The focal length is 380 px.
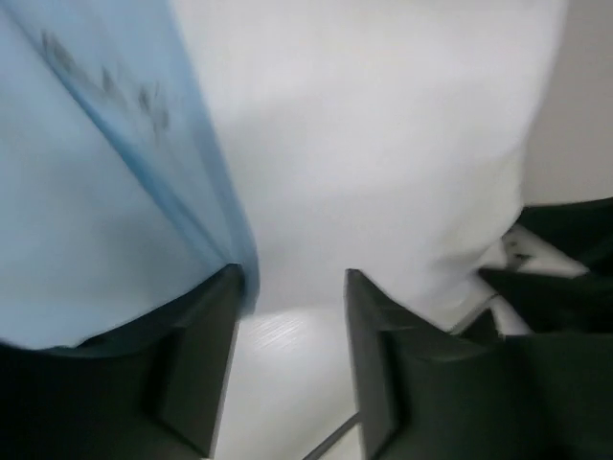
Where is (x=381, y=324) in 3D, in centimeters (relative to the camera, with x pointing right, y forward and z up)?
(1.8, 8.8, -2.1)

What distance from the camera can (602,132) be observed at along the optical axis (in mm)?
625

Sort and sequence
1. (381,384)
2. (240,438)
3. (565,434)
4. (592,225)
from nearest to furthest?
1. (565,434)
2. (381,384)
3. (592,225)
4. (240,438)

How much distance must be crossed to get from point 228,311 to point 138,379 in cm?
6.6

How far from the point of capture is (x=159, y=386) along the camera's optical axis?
0.069 meters

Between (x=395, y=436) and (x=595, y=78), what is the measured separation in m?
0.760

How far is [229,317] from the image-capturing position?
0.128 metres

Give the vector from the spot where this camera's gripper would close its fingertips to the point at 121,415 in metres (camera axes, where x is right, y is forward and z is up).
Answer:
(-0.024, -0.090, -0.012)

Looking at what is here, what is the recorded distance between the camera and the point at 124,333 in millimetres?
80

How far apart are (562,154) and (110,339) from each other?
813 mm

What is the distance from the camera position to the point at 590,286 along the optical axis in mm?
227

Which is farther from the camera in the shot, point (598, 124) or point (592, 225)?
point (598, 124)

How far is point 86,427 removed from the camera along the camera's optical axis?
0.052 m

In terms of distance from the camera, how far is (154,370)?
2.62 inches

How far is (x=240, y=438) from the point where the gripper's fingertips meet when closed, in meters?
0.382

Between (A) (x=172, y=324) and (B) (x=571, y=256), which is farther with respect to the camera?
(B) (x=571, y=256)

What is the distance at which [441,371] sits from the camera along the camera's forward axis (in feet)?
0.148

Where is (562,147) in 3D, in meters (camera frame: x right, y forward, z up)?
(0.468, 0.680, 0.158)

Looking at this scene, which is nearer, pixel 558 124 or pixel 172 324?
pixel 172 324

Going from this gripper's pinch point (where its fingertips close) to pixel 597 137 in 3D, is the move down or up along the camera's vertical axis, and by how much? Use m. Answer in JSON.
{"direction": "up", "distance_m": 0.180}

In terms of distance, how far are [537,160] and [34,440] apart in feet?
2.786

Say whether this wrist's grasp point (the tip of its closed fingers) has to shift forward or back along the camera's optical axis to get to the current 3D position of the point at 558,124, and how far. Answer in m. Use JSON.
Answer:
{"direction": "forward", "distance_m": 0.522}

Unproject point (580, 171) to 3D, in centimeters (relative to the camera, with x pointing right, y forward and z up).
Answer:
(49.6, 67.3, 11.3)

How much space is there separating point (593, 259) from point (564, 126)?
1.559ft

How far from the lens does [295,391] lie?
487 mm

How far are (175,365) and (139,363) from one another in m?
0.017

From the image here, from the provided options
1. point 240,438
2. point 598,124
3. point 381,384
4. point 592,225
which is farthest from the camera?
point 598,124
